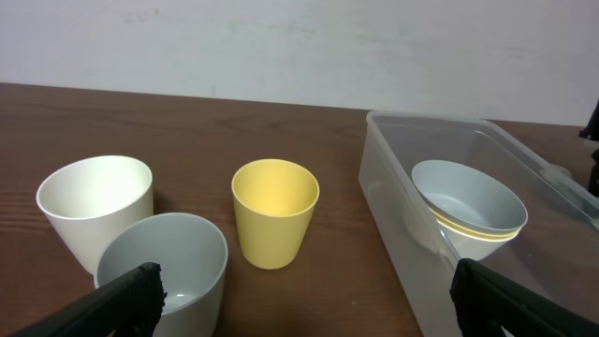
1. Is the yellow cup at (275,187) to your left, gripper-wise?
Options: No | Yes
Yes
2. From fingertips to the container at (547,260), what's the distance?
Options: 36.2 inches | 13.7 inches | 22.3 inches
13.7 inches
3. teleop check: sideways distance from claw to the white cup at (94,197)?
Options: 7.2 inches left | 7.2 inches right
7.2 inches left
